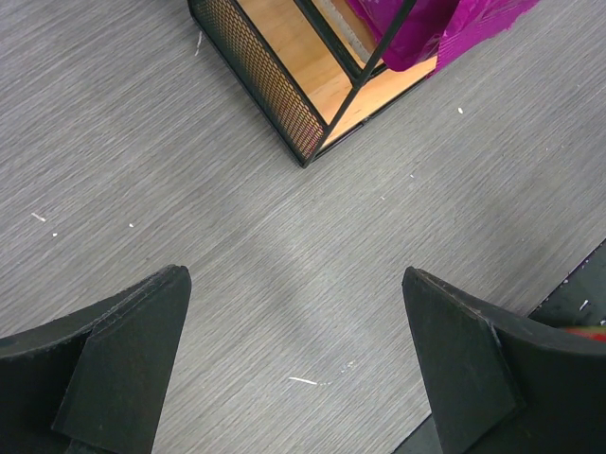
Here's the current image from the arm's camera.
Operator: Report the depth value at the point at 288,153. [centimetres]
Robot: 31.4
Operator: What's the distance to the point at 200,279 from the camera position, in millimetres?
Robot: 296
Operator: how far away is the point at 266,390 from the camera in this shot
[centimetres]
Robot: 30.0
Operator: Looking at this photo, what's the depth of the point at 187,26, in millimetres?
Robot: 305
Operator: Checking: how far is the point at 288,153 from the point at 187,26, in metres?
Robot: 0.134
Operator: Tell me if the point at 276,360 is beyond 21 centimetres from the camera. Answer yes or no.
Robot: Yes.
